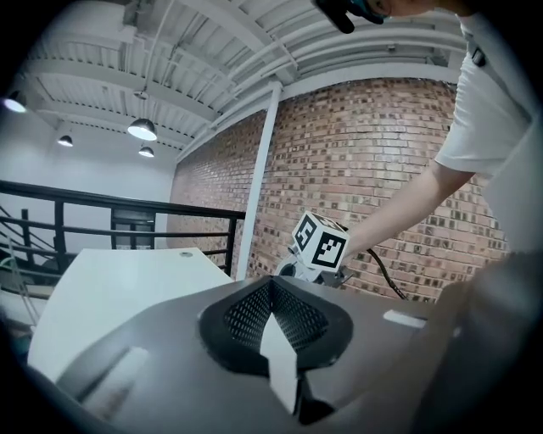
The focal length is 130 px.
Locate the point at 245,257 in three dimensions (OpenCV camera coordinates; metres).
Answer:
(-0.239, 0.393, 1.134)

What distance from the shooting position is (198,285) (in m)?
0.367

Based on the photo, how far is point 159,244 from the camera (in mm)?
4402

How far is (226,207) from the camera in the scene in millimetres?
1670

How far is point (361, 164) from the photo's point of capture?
2.436 feet

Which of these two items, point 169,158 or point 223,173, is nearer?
point 223,173

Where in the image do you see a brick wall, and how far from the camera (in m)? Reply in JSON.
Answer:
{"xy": [383, 161], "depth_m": 0.649}

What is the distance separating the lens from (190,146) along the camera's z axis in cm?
298.7

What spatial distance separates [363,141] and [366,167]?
202 millimetres

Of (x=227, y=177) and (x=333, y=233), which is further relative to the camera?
(x=227, y=177)

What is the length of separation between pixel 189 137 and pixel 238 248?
4.223 metres

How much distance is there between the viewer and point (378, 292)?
0.600 meters

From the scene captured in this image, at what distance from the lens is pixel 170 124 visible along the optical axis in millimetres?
2609

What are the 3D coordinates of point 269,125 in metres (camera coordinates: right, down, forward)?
(-0.021, -0.856, 1.088)

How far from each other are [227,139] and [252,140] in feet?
2.326

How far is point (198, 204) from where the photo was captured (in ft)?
7.587

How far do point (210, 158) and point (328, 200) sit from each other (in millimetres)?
2275

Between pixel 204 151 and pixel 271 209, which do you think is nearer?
pixel 271 209
